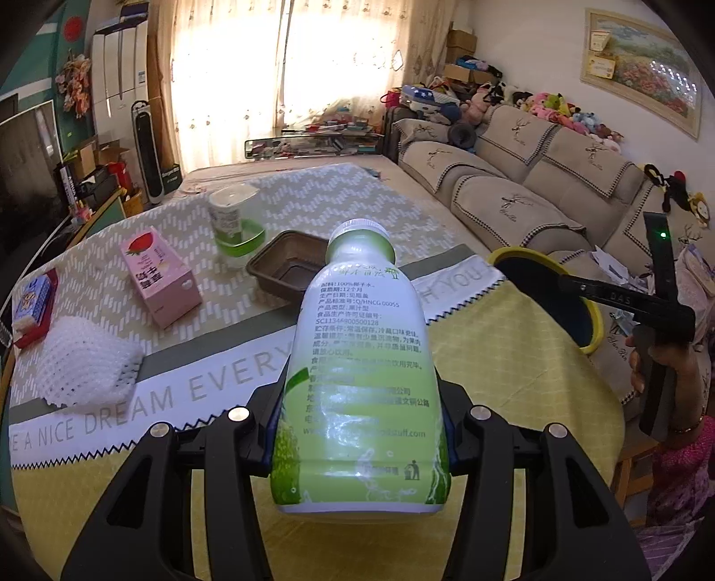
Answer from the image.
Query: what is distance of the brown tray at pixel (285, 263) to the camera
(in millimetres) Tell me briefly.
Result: 260 millimeters or so.
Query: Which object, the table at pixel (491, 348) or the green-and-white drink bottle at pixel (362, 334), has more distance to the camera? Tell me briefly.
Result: Farther: the table
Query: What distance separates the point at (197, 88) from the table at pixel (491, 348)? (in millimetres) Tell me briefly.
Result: About 2898 millimeters apart.
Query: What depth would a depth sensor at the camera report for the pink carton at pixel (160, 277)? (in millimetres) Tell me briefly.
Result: 186 millimeters or so.
